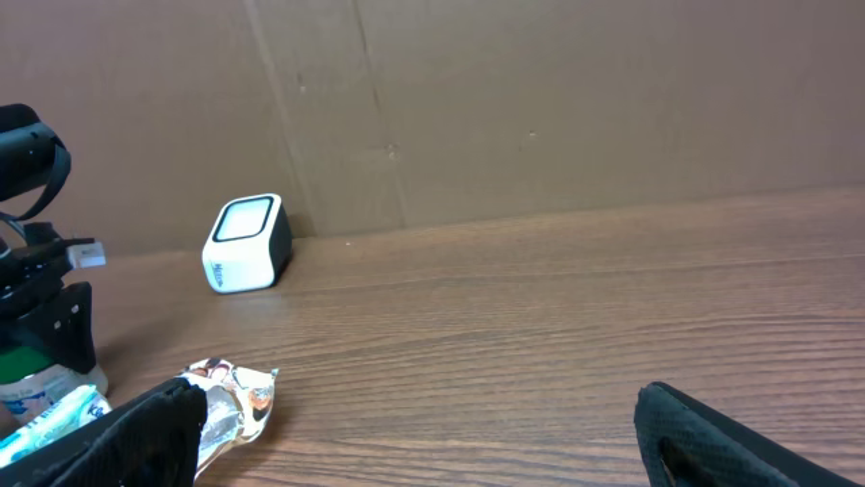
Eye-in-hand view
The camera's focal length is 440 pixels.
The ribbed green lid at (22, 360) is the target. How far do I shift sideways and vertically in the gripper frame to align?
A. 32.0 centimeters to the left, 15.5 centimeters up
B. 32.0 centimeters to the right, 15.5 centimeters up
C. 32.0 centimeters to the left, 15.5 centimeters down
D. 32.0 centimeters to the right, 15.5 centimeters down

C.

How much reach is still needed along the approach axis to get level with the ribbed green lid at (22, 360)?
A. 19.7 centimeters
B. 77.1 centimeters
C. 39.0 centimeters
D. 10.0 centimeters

A.

